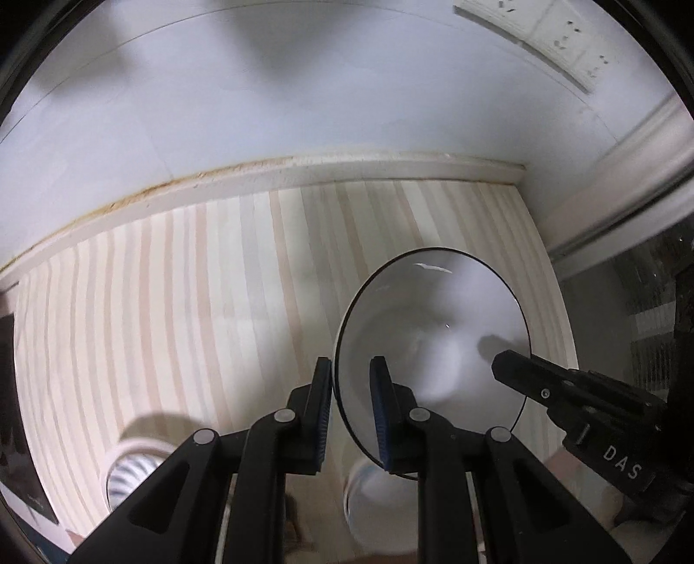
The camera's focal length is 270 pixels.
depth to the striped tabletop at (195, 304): 9.9 inches
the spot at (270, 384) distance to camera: 9.7 inches
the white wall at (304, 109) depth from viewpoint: 8.2 inches
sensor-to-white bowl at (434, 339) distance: 6.5 inches
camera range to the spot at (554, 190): 13.3 inches
